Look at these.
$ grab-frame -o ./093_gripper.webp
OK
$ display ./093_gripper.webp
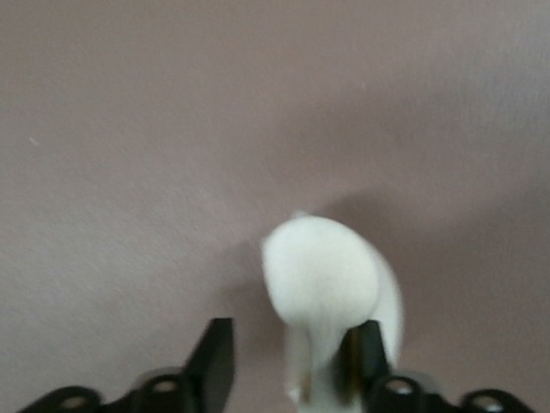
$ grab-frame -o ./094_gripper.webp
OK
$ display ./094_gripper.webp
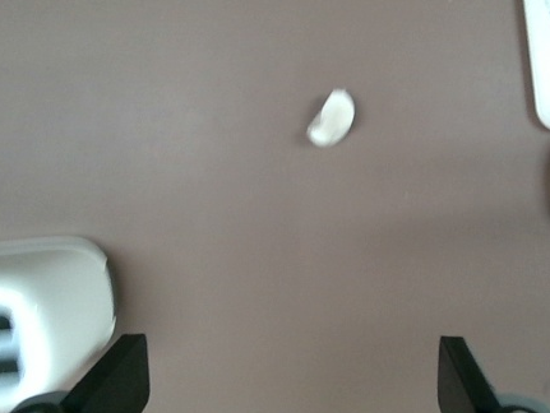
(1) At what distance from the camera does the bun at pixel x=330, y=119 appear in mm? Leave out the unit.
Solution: 571
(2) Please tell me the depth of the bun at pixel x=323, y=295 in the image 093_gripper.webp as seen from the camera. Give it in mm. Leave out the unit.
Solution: 160
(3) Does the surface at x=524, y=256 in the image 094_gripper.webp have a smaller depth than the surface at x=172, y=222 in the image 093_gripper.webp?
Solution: Nope
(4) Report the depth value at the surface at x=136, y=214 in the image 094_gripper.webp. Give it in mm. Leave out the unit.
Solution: 627
